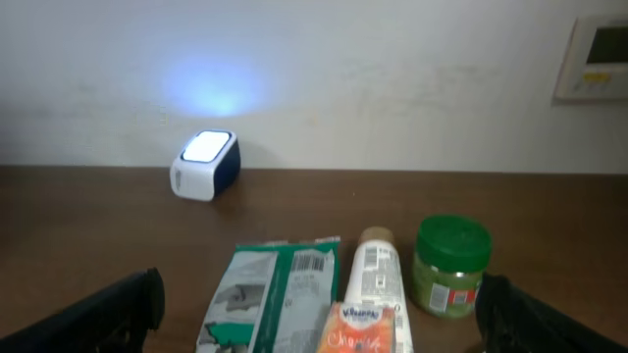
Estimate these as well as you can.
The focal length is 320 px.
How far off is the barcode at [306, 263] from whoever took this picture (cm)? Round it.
36 centimetres
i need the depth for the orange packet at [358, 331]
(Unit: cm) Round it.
24 centimetres
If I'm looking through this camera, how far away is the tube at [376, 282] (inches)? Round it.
12 inches
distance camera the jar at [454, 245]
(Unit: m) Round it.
0.29 metres
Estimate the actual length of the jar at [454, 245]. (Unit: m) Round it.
0.10 metres
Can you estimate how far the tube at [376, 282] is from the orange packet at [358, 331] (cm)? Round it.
7 centimetres
